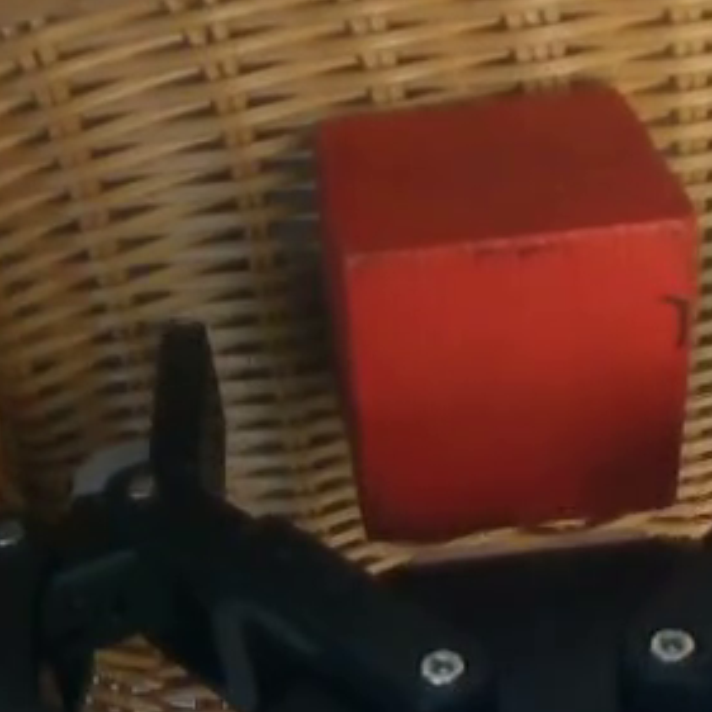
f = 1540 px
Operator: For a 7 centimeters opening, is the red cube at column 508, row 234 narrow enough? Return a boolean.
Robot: True
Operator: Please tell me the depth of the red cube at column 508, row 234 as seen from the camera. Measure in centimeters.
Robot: 21 centimeters
